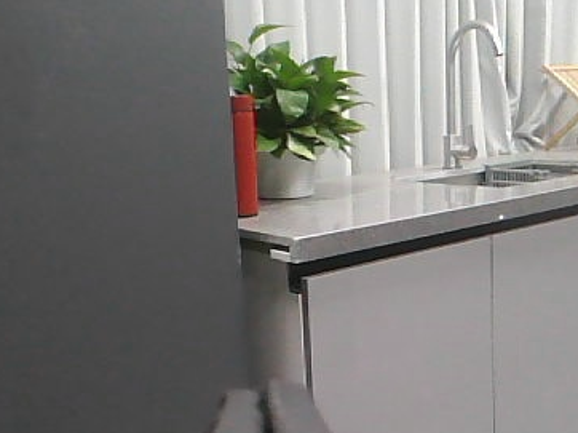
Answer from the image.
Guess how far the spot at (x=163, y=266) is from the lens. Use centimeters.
About 92.3 cm.
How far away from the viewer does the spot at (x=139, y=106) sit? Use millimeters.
About 877 mm.
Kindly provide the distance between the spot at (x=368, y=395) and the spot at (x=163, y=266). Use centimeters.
About 48.7 cm.
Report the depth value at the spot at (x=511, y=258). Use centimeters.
About 147.3 cm.
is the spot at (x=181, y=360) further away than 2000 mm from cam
No.
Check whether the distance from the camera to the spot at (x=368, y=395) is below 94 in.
Yes.
